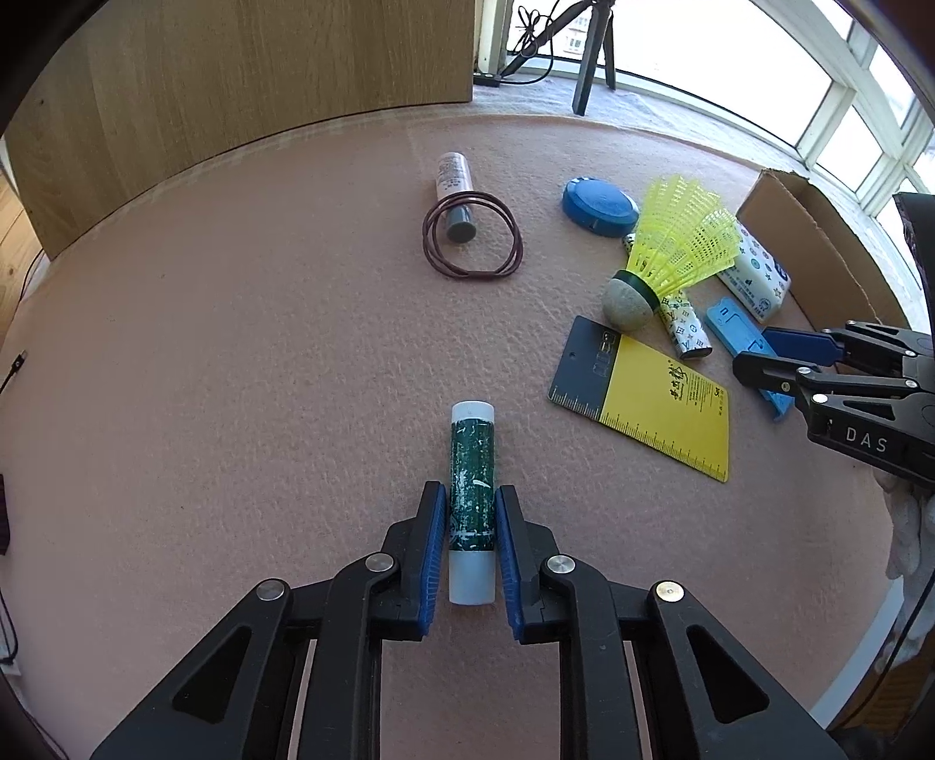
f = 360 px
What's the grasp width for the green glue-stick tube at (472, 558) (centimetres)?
1.4 cm.
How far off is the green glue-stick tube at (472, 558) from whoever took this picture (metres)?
0.108 m.
